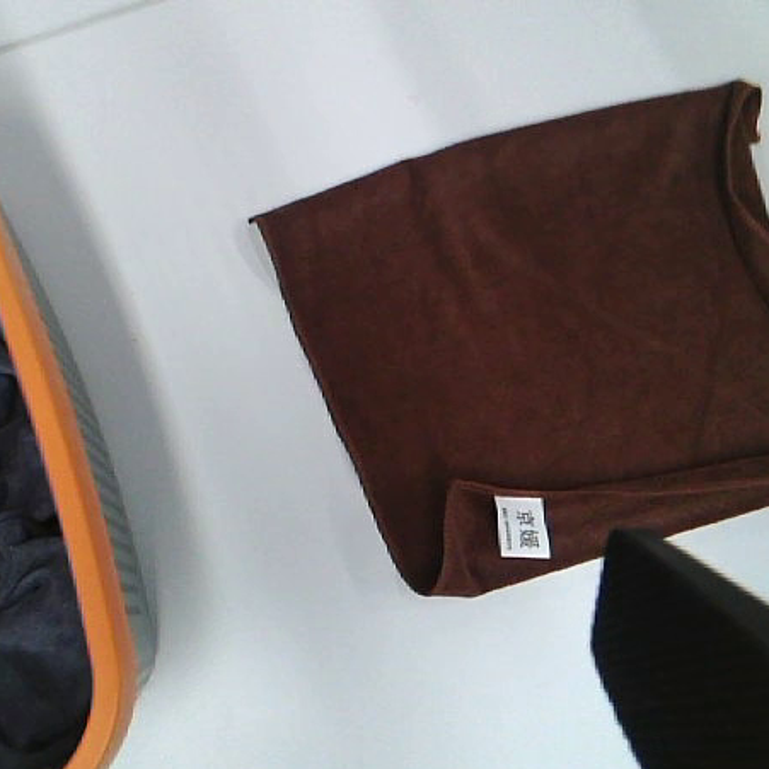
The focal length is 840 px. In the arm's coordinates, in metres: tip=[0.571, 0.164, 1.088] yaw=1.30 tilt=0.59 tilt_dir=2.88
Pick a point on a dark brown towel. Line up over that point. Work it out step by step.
Dark brown towel: pixel (558, 311)
Spot straight below the gripper: (277, 572)
Gap right in the image: about 0.165 m
Gap up in the image: about 0.156 m
Image right, in the arm's axes = (cos(yaw), sin(yaw)) = (cos(1.30), sin(1.30)) = (0.267, 0.964)
Image up, in the arm's axes = (-sin(yaw), cos(yaw)) = (-0.964, 0.267)
Move = gap right * image right + gap up * image up = 0.165 * (0.267, 0.964) + 0.156 * (-0.964, 0.267) = (-0.106, 0.201) m
Target = tip + move = (0.571, 0.164) + (-0.106, 0.201) = (0.465, 0.365) m
Length of the move = sqrt((-0.106)^2 + 0.201^2) = 0.227 m
Lined up to begin with (within 0.02 m)? 0.227 >= 0.02, so no
